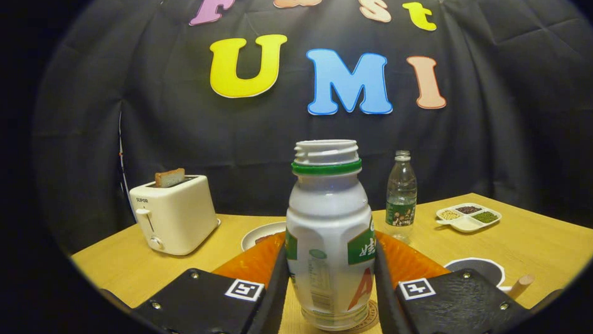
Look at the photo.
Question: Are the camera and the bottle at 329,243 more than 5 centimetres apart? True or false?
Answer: True.

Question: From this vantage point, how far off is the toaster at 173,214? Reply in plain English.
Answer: The toaster at 173,214 sits 32.0 centimetres from the camera.

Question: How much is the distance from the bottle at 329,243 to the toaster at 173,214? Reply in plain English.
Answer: The direct distance between the bottle at 329,243 and the toaster at 173,214 works out to 33.6 centimetres.

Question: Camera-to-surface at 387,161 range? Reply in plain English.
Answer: The distance between the lens and the surface at 387,161 is 69.5 centimetres.

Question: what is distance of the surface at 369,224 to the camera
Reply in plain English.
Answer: The estimated depth of the surface at 369,224 from the camera is 10.4 centimetres.

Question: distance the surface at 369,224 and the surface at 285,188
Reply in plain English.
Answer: A straight line from the surface at 369,224 to the surface at 285,188 would be 59.5 centimetres long.

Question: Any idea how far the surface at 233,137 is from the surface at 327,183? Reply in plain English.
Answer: The surface at 233,137 and the surface at 327,183 are 62.7 centimetres apart.

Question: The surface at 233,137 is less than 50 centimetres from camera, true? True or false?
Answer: False.

